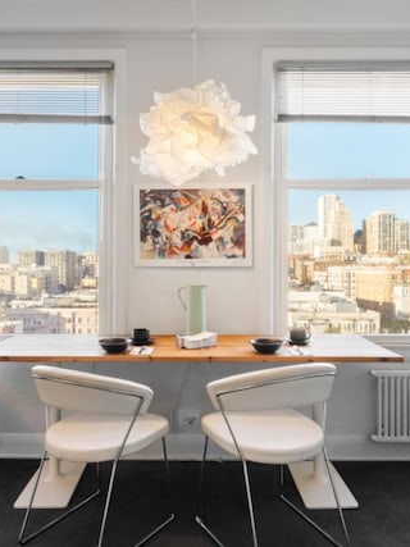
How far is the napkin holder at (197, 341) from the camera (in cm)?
239.5
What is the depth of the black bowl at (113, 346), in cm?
228.0
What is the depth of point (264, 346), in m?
2.27
